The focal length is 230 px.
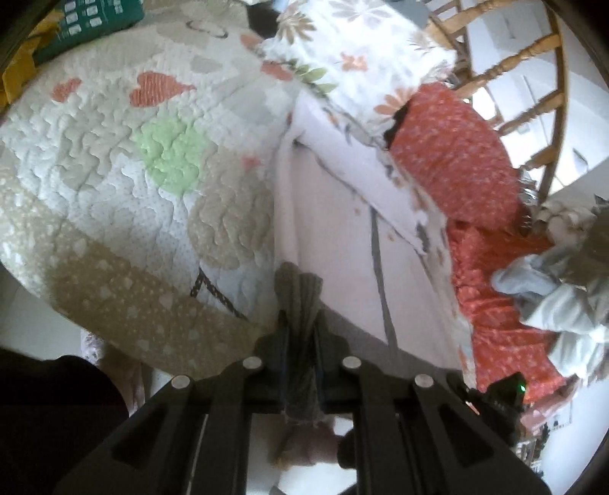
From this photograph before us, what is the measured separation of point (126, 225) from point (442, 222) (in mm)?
930

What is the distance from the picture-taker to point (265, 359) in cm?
8.2

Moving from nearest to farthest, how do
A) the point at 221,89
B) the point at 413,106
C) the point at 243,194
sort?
1. the point at 243,194
2. the point at 221,89
3. the point at 413,106

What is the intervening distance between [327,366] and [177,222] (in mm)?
167

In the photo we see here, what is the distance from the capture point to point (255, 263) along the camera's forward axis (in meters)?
0.22

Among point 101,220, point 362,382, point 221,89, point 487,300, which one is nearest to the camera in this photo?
point 362,382

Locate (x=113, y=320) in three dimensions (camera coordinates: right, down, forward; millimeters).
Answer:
(-161, 56, 146)

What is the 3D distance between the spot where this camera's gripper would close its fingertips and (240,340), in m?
0.10

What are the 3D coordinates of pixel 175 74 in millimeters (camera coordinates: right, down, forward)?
(-175, -251, 216)

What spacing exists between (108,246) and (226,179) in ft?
0.44

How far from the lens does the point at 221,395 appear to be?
6.0 cm

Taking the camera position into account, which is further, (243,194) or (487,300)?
(487,300)

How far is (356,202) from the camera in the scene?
0.37 m

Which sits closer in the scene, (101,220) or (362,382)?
(362,382)

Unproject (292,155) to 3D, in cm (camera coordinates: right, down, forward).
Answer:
(-1.3, -14.2, 31.3)

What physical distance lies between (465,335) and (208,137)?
2.672 ft

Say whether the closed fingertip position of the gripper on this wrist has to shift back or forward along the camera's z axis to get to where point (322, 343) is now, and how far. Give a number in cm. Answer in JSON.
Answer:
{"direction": "back", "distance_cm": 3.5}

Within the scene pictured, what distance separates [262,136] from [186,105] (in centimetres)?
11.7

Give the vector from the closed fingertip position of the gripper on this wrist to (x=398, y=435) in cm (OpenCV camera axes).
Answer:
(2.6, 1.3, -8.7)

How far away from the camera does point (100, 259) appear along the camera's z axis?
13.3 centimetres

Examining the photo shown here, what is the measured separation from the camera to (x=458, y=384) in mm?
238

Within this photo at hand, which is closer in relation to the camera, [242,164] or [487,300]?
[242,164]

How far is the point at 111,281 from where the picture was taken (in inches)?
5.58

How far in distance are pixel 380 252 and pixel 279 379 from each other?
0.31 meters

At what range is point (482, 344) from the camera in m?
0.55

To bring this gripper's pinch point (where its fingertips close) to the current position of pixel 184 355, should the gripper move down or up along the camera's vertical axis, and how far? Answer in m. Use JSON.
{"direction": "down", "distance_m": 0.059}

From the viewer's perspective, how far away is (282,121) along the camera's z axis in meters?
0.35
